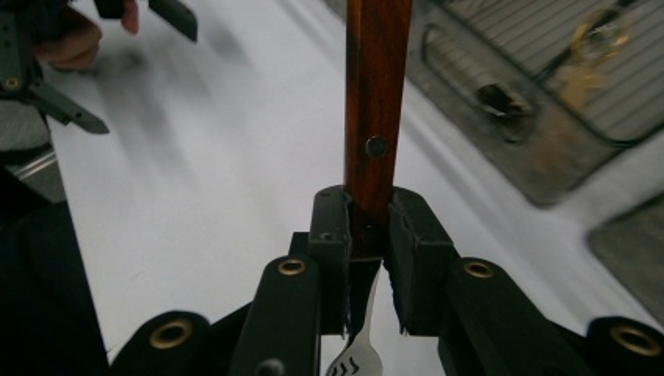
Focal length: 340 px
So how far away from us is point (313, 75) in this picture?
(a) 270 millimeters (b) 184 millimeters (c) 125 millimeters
a
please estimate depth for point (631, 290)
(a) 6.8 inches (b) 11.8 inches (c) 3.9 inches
a
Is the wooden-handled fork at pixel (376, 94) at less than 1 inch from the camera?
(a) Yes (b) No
b
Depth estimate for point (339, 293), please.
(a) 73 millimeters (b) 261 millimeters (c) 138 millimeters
a
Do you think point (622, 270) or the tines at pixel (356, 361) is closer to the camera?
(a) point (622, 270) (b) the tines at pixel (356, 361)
b
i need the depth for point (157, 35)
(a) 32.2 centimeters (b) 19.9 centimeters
a
